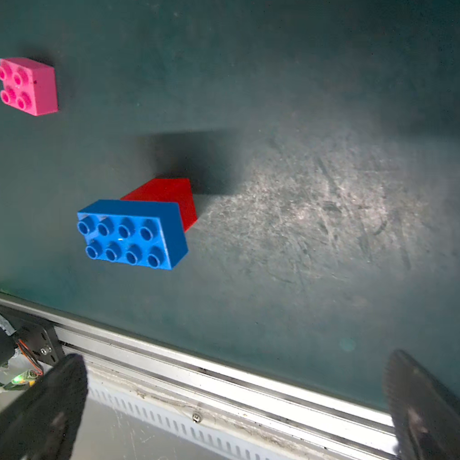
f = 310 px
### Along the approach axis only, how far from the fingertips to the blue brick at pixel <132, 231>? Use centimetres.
Looks like 8.6 cm.

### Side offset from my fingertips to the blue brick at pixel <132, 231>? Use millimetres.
Roughly 54 mm to the left.

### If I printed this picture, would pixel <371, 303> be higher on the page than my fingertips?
Yes.

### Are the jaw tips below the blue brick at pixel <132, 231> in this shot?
Yes.

